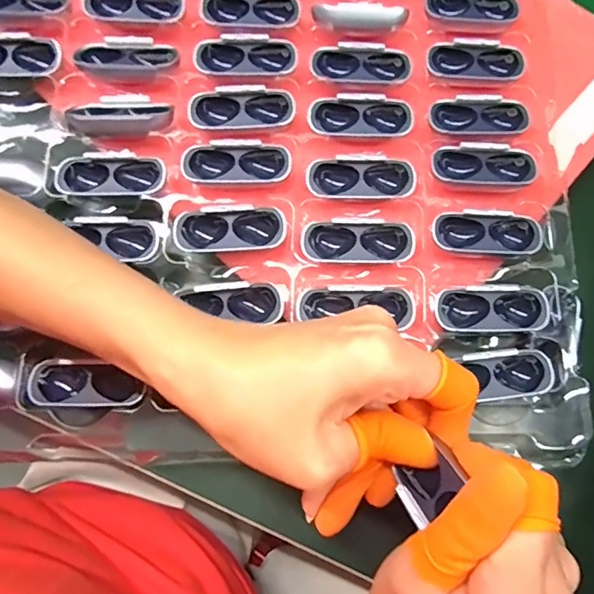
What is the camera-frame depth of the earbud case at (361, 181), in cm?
29.2
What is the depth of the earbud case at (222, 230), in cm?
28.4
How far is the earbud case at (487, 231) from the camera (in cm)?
28.4
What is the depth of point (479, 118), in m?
0.30
